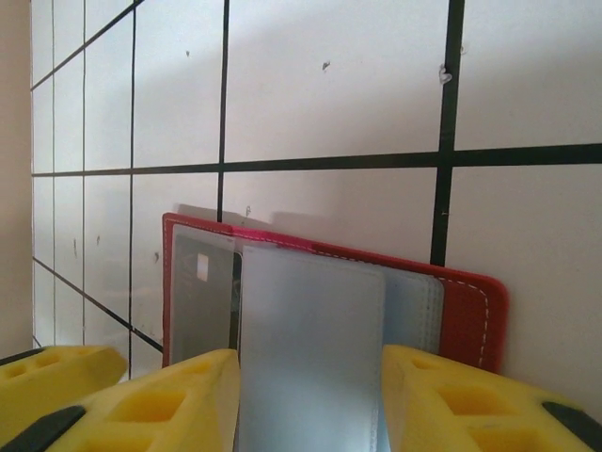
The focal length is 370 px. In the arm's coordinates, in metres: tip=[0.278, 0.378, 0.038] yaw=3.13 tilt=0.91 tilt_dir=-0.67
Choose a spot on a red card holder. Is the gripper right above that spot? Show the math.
Red card holder: at (475, 300)
Spot straight below the gripper: (355, 351)
Offset right in the image ≈ 0.033 m
Offset up in the image ≈ 0.017 m
Image right, in the arm's axes = (cos(yaw), sin(yaw)) = (cos(3.13), sin(3.13)) = (-1.000, 0.012)
Image up, in the arm's axes = (-sin(yaw), cos(yaw)) = (-0.012, -1.000)
Move = offset right × image right + offset up × image up = 0.033 × (-1.000, 0.012) + 0.017 × (-0.012, -1.000) = (-0.033, -0.017) m
Target = tip + move = (0.278, 0.378) + (-0.033, -0.017) = (0.245, 0.361) m
Distance to move = √((-0.033)² + (-0.017)²) = 0.037 m
Lined up (within 0.02 m)? 0.037 ≥ 0.02, so no
